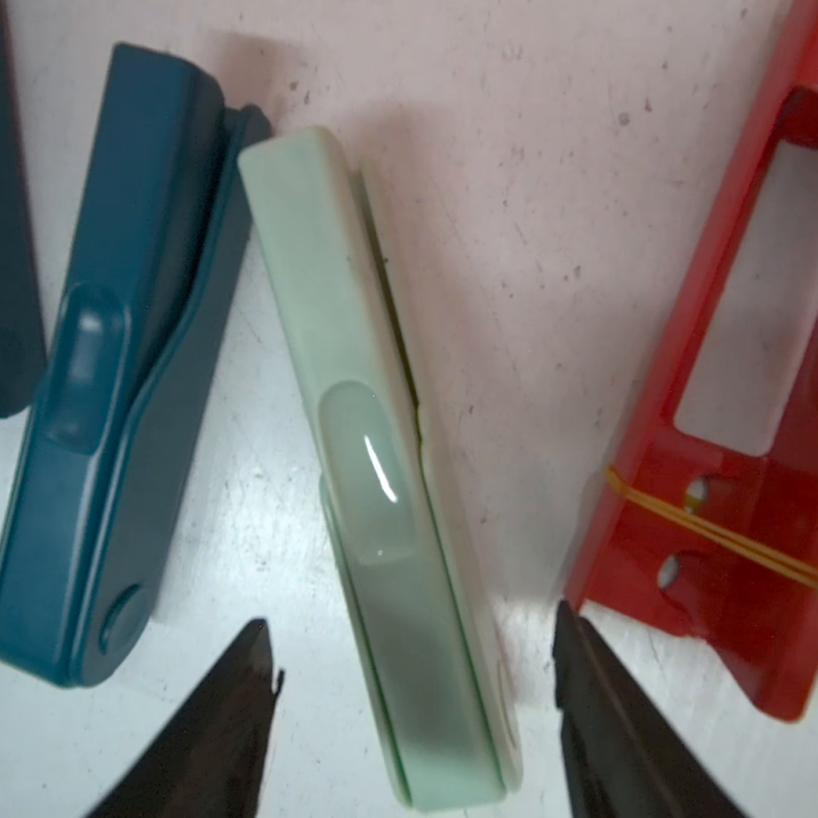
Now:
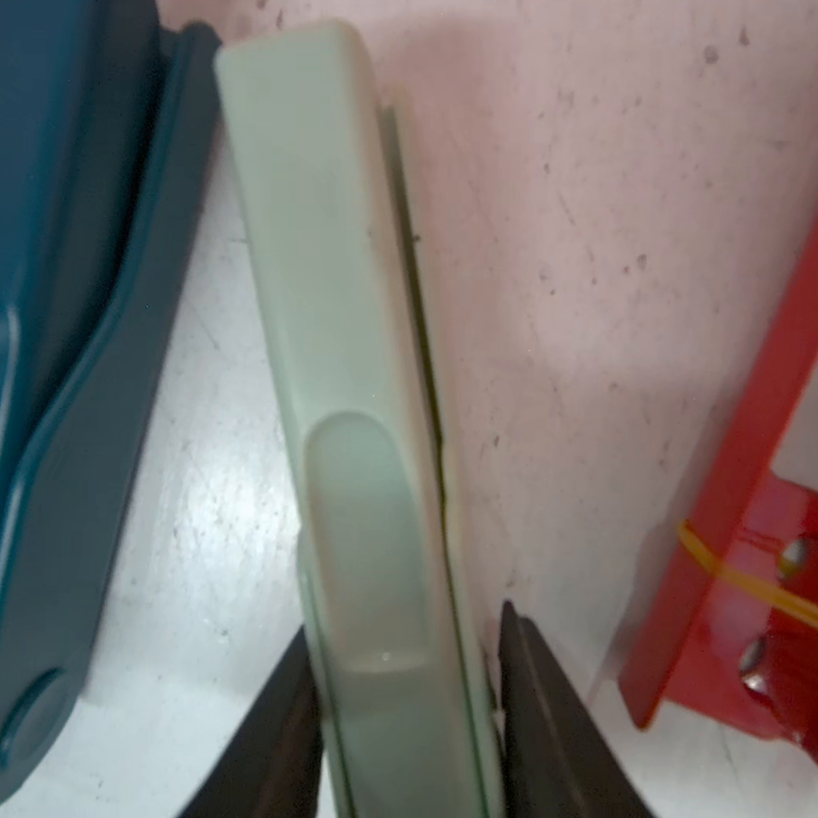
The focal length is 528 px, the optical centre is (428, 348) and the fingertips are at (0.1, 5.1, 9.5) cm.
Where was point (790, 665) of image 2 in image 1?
[700, 580]
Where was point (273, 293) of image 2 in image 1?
[287, 304]
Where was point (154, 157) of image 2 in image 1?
[219, 201]
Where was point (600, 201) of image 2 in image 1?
[545, 227]
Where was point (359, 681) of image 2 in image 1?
[368, 572]
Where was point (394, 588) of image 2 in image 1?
[387, 503]
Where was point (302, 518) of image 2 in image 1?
[321, 463]
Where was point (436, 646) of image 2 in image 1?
[421, 545]
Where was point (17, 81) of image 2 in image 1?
[133, 155]
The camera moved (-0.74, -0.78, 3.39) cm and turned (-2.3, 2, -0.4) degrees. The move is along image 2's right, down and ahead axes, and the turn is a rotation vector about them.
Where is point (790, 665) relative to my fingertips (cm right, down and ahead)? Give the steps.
Same point in image 1: (700, 580)
Lens distortion: small
Corrected for the turn = (700, 580) rotated by (2.3, -2, 0.4) degrees = (671, 553)
Parallax in x = 671 - 790 = -119 px
Pixels from centre = 671 - 428 = 243 px
Depth = (focal length × move right - pixels from centre × move ahead) / parallax = (528 × (-0.74) - 243 × 3.39) / (-119) = (-390.72 - 823.77) / (-119) = -1214.49 / (-119) = 10.2 cm
Right of the camera ≈ 7.0 cm
Down from the camera ≈ 5.7 cm
From the fingertips = (right, down, depth) - fingertips = (7.0, 5.7, 10.2) - (0.1, 5.1, 9.5) = (6.9, 0.6, 0.7) cm
Between the fingers? no
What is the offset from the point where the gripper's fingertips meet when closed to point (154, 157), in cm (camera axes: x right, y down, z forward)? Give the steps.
Same point in image 1: (219, 201)
Lens distortion: small
Corrected for the turn = (219, 201) rotated by (2.3, -2, 0.4) degrees = (196, 174)
Parallax in x = 196 - 154 = 42 px
Pixels from centre = 196 - 428 = -232 px
Depth = (focal length × move right - pixels from centre × move ahead) / parallax = (528 × (-0.74) - (-232) × 3.39) / 42 = (-390.72 - (-786.48)) / 42 = 395.76 / 42 = 9.4 cm
Right of the camera ≈ -4.9 cm
Down from the camera ≈ -3.2 cm
From the fingertips = (right, down, depth) - fingertips = (-4.9, -3.2, 9.4) - (0.1, 5.1, 9.5) = (-5.0, -8.3, -0.1) cm
Between the fingers? no
